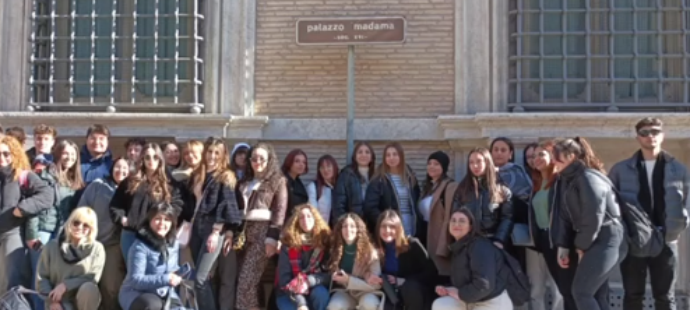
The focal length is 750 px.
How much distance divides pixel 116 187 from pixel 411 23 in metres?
3.79

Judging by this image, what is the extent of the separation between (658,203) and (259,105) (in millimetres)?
4335

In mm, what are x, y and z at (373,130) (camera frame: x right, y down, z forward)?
(317, -272, 8424)

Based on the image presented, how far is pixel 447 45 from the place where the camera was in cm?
856

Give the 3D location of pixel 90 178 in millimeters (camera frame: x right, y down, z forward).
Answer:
(-2466, 222, 7132)

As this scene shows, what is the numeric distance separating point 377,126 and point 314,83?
89cm

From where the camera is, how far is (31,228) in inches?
260

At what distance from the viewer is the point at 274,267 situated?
726 centimetres

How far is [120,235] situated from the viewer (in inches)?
271

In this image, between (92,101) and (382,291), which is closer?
(382,291)

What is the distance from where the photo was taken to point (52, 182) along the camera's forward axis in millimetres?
6697

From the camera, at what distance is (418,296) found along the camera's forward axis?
642 centimetres

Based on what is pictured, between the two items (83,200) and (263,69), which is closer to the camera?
(83,200)

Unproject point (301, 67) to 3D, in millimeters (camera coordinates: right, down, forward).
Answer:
(-507, -1002, 8625)

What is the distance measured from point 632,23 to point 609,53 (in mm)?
426

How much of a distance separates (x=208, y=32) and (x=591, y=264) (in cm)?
501

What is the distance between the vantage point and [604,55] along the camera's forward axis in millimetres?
8571

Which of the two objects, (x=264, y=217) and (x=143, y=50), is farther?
(x=143, y=50)

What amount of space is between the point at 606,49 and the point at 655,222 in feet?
9.39

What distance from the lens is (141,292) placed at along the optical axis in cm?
623

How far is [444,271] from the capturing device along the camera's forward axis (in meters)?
6.87
